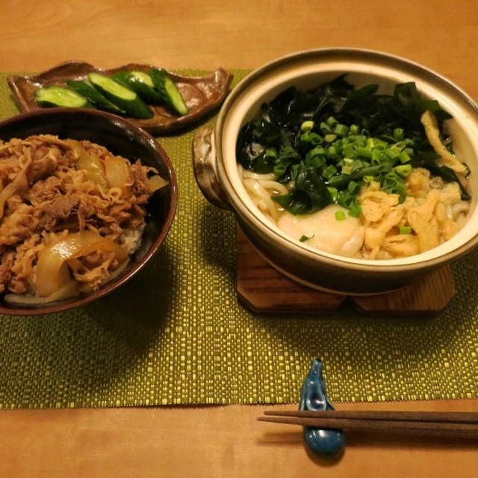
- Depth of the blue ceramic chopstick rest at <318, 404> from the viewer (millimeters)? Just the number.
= 414
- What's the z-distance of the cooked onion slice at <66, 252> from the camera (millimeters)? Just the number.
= 402
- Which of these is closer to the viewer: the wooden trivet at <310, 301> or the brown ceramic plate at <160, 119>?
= wooden trivet
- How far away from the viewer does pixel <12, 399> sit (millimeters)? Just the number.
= 426
